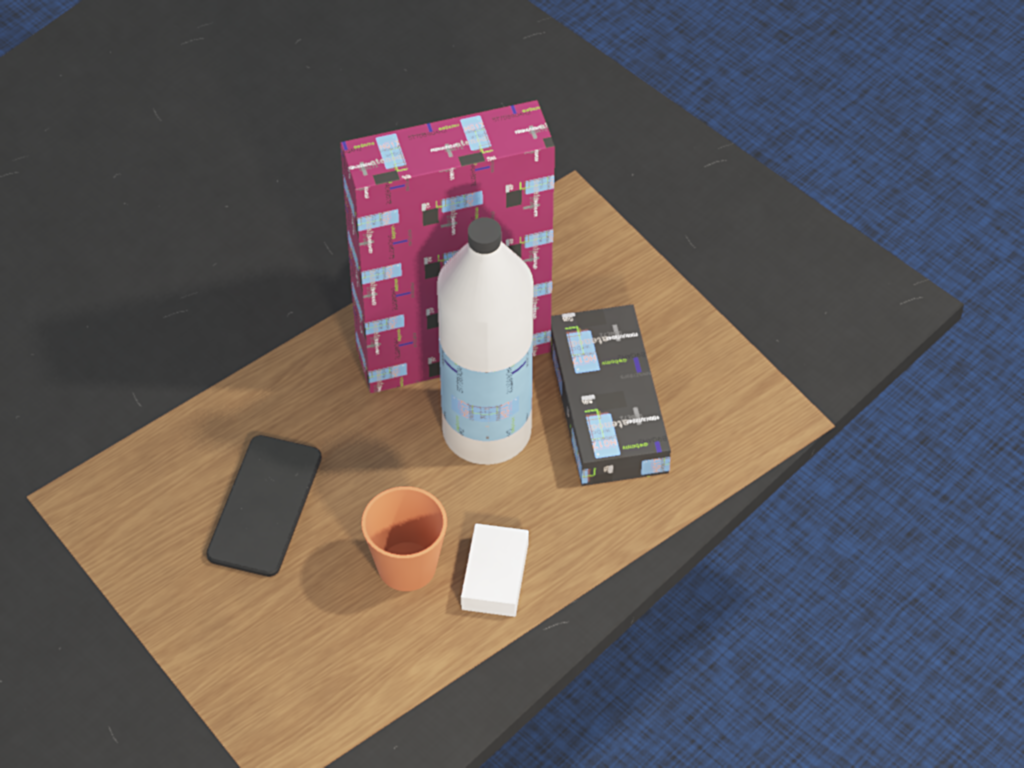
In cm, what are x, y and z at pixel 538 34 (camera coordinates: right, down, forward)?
(2.9, -38.6, 298.5)

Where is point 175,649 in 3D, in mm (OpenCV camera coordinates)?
(-315, 249, 2530)

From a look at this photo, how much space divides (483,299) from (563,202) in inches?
16.38

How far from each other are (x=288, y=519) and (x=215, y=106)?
546mm

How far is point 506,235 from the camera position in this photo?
2557 mm

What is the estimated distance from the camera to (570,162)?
2878 mm

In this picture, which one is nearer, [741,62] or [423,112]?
[423,112]

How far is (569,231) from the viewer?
9.258ft

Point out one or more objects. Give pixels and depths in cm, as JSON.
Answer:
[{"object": "phone", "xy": [264, 506], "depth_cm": 261.3}, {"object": "cup", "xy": [405, 536], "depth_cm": 258.9}]

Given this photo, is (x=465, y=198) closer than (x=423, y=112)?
Yes

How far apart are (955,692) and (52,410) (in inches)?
48.80

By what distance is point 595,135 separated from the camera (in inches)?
114.16

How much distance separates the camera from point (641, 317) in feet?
9.044

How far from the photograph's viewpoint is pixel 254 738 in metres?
2.476

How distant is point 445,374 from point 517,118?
257mm

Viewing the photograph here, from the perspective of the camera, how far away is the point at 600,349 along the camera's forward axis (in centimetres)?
268.1

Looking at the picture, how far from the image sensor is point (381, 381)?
2.689 metres

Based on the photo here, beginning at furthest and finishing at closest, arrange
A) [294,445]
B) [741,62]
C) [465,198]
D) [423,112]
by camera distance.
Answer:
[741,62] > [423,112] > [294,445] > [465,198]
